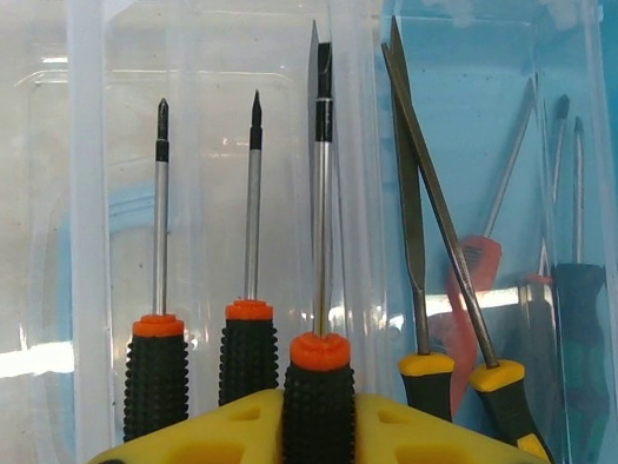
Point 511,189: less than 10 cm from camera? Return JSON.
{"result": false}
